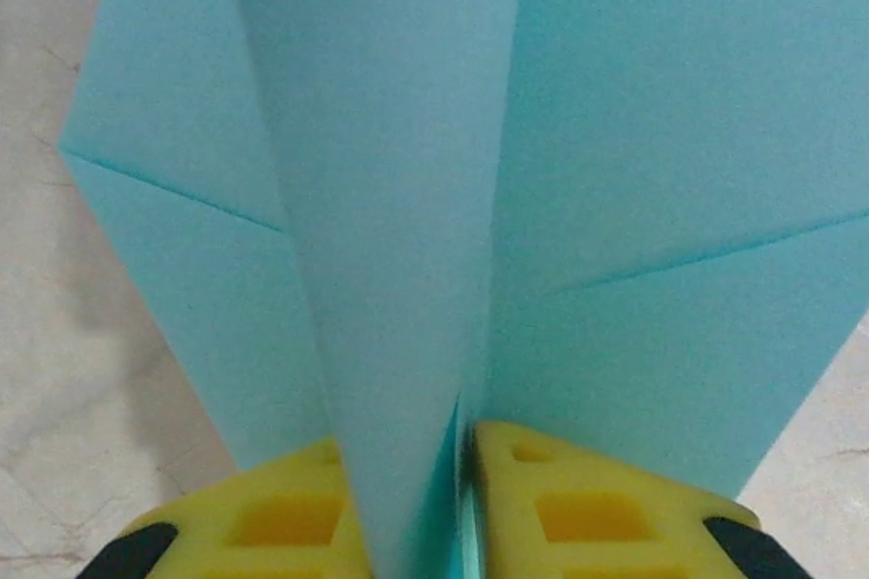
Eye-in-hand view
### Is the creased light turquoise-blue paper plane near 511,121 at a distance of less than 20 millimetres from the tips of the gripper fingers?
No.

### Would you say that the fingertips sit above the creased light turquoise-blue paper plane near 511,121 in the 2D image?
No.

